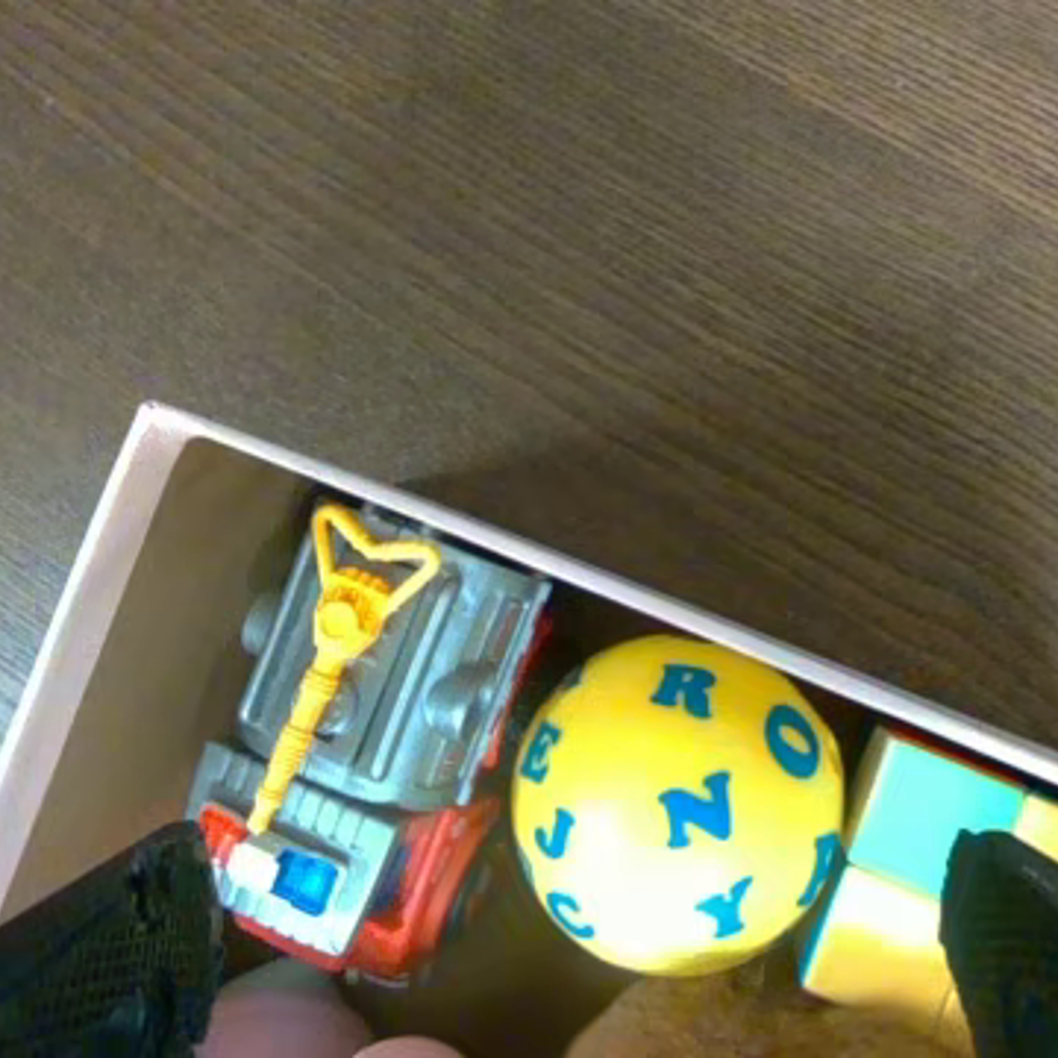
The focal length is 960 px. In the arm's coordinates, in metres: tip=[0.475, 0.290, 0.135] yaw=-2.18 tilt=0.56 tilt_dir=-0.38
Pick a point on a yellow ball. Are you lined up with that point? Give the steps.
Yellow ball: pixel (674, 803)
Spot straight below the gripper: (653, 771)
Offset right in the image ≈ 0.004 m
Offset up in the image ≈ -0.006 m
Image right, in the arm's axes = (cos(yaw), sin(yaw)) = (cos(-2.18), sin(-2.18)) = (-0.572, -0.820)
Image up, in the arm's axes = (-sin(yaw), cos(yaw)) = (0.820, -0.572)
Move = offset right · image right + offset up · image up = 0.004 · (-0.572, -0.820) + (-0.006) · (0.820, -0.572) = (-0.007, 0.000) m
New position = tip + move = (0.475, 0.290) + (-0.007, 0.000) = (0.468, 0.290) m
Length of the move = √((-0.007)² + 0.000²) = 0.007 m
Lined up (within 0.02 m)? 0.007 < 0.02, so yes
